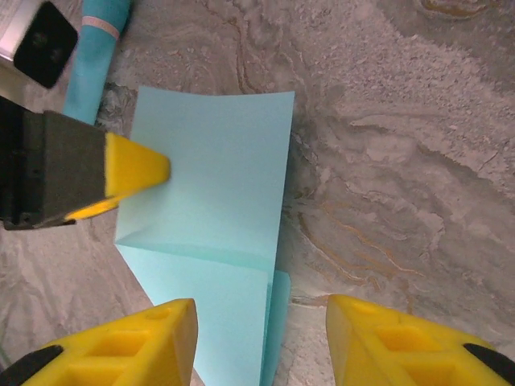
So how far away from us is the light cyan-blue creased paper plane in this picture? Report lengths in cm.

18.1 centimeters

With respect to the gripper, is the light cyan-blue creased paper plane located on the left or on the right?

left

